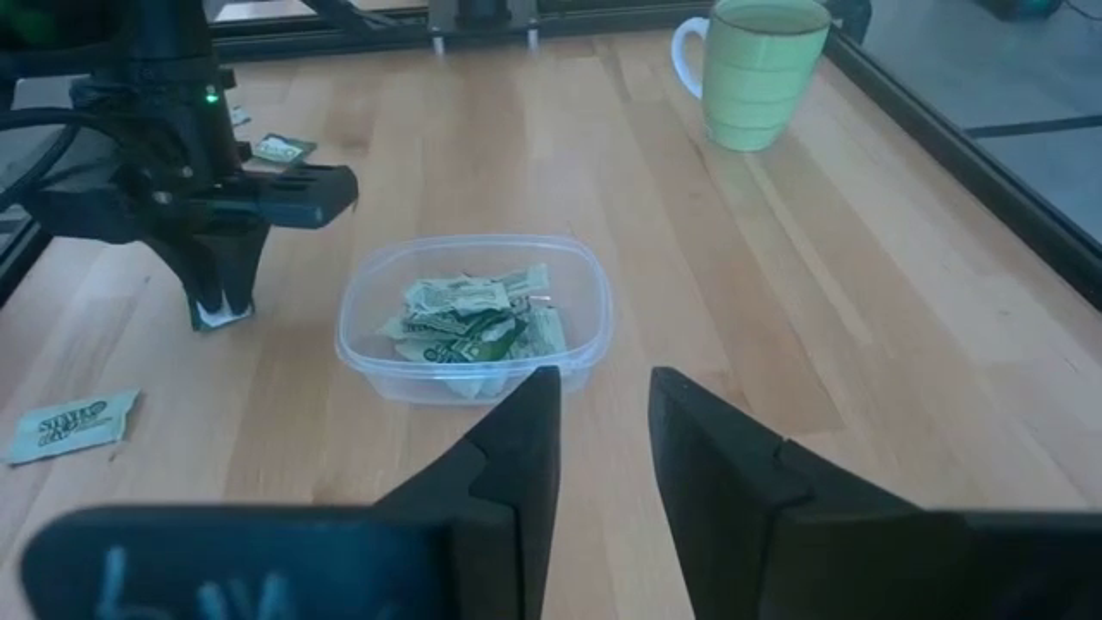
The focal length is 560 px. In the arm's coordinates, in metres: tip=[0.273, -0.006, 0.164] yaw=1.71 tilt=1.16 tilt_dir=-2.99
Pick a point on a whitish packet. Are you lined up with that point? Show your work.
Whitish packet: pixel (78, 424)
Going straight down, the gripper lands: below the picture
Gap right in the picture ≈ -0.277 m
Gap up in the picture ≈ 0.110 m
Picture right, in the arm's axes = (cos(yaw), sin(yaw)) = (cos(1.71), sin(1.71)) = (-0.139, 0.990)
Picture up, in the arm's axes = (-sin(yaw), cos(yaw)) = (-0.990, -0.139)
Move = gap right × picture right + gap up × picture up = -0.277 × (-0.139, 0.990) + 0.110 × (-0.990, -0.139) = (-0.070, -0.290) m
Target = tip + move = (0.273, -0.006) + (-0.070, -0.290) = (0.203, -0.296) m
Distance to move = √((-0.070)² + (-0.290)²) = 0.298 m
Lined up (within 0.02 m)? 0.298 ≥ 0.02, so no
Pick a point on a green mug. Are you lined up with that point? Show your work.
Green mug: pixel (763, 35)
Going straight down, the gripper lands: below the picture
Gap right in the picture ≈ 0.141 m
Gap up in the picture ≈ 0.357 m
Picture right, in the arm's axes = (cos(yaw), sin(yaw)) = (cos(1.71), sin(1.71)) = (-0.139, 0.990)
Picture up, in the arm's axes = (-sin(yaw), cos(yaw)) = (-0.990, -0.139)
Move = gap right × picture right + gap up × picture up = 0.141 × (-0.139, 0.990) + 0.357 × (-0.990, -0.139) = (-0.373, 0.090) m
Target = tip + move = (0.273, -0.006) + (-0.373, 0.090) = (-0.100, 0.084) m
Distance to move = √((-0.373)² + 0.090²) = 0.384 m
Lined up (within 0.02 m)? 0.384 ≥ 0.02, so no
